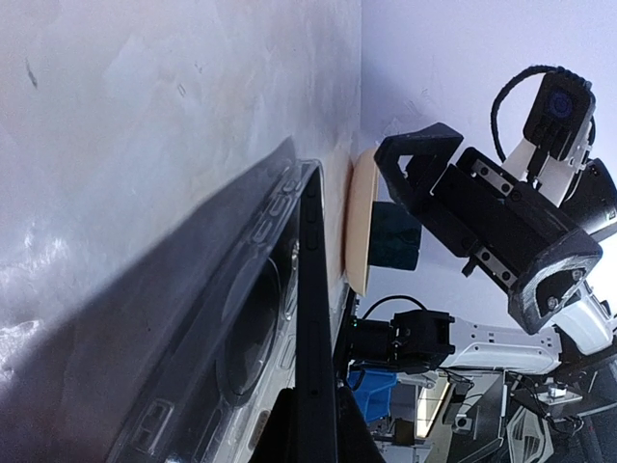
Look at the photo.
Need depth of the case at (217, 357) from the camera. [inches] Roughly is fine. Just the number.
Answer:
3
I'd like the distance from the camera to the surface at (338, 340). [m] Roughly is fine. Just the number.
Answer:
0.44
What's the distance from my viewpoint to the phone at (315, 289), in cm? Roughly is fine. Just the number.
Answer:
8
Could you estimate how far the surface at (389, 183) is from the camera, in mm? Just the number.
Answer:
201
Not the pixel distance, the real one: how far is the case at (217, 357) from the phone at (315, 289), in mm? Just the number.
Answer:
30
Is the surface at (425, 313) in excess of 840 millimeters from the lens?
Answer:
Nope
